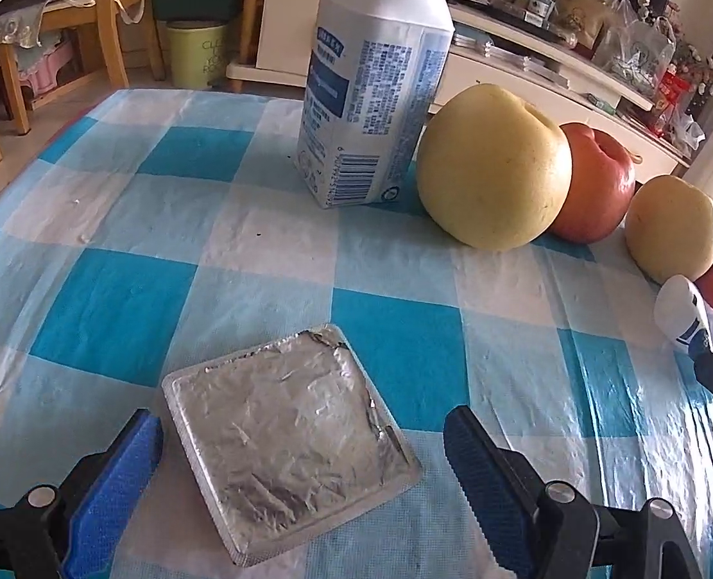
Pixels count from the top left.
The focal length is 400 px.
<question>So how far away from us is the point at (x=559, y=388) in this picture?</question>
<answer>15.5 centimetres</answer>
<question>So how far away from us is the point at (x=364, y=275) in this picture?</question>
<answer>16.9 centimetres</answer>
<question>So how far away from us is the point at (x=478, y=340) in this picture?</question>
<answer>16.1 centimetres</answer>
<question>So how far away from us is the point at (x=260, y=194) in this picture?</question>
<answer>18.8 centimetres</answer>
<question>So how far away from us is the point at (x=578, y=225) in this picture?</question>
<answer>20.5 centimetres</answer>
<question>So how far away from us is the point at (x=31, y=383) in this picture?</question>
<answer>10.2 centimetres</answer>
